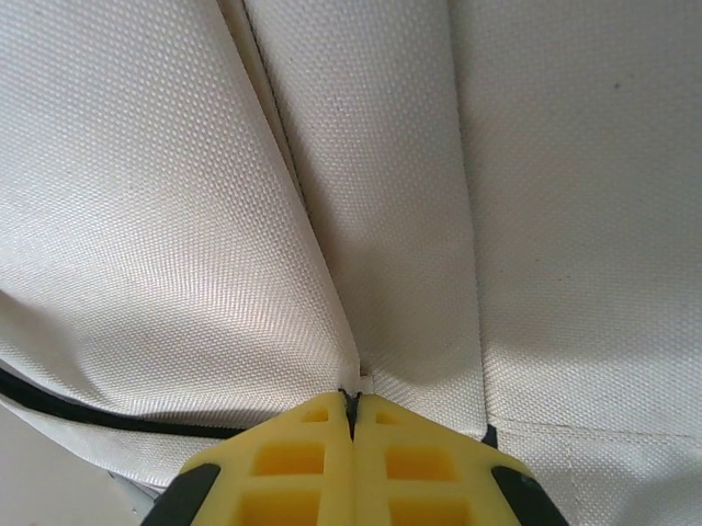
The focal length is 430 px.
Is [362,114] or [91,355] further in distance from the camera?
[91,355]

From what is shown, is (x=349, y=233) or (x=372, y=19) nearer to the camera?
(x=372, y=19)

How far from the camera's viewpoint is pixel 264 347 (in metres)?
0.096

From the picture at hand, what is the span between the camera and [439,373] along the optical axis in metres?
0.099

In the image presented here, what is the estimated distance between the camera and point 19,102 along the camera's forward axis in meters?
0.077

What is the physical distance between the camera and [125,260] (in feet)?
0.301

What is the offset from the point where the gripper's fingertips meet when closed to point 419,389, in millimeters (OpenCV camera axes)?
(15, -4, 8)

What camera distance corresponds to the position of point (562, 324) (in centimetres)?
8.7

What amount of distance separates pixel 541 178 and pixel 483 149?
0.45 inches

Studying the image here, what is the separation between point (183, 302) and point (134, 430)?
48mm

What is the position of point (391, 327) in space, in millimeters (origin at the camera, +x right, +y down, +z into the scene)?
(9, 14, 96)

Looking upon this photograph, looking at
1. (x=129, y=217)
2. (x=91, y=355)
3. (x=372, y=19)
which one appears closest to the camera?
(x=372, y=19)

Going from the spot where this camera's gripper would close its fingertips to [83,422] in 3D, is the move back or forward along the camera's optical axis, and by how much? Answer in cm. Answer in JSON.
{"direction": "forward", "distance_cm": 2.5}

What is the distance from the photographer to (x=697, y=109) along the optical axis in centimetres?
6.6

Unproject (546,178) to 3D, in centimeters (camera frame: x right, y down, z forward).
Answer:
(3.5, -1.5, 7.6)

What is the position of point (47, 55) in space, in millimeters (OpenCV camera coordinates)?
(-51, -35, 73)

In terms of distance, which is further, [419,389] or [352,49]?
[419,389]

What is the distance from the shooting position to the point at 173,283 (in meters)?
0.092

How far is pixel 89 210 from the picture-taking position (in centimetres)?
8.7

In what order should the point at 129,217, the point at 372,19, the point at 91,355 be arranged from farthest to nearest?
the point at 91,355 > the point at 129,217 > the point at 372,19

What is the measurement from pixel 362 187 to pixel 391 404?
0.042 meters

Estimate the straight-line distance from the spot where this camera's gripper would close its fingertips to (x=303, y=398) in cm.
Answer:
1.5

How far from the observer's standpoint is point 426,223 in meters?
0.082

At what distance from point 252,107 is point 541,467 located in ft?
0.334

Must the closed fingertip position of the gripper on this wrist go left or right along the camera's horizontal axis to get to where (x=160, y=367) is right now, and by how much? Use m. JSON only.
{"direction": "left", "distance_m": 0.047}

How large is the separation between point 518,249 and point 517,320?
17 millimetres

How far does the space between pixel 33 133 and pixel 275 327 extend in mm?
59
